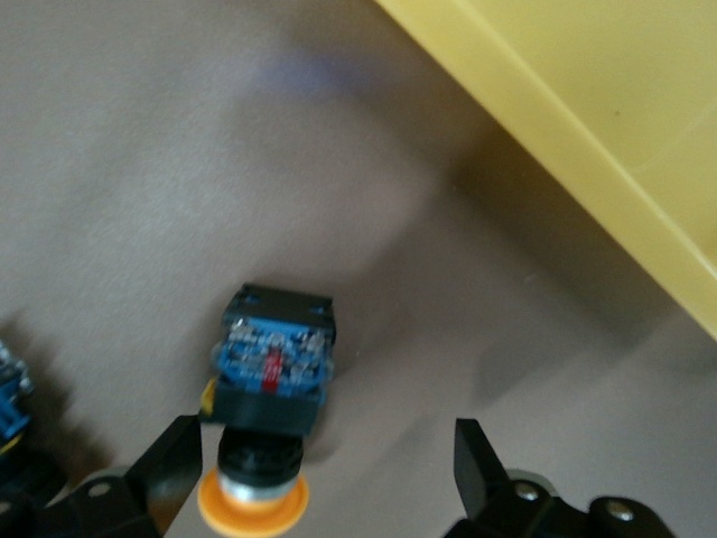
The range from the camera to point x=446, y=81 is 14 centimeters.
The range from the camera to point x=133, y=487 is 11 centimeters.
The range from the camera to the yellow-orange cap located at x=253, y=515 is 14 centimeters.
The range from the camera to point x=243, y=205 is 14 centimeters.
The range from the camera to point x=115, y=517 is 10 centimeters.
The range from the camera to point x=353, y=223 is 15 centimeters.
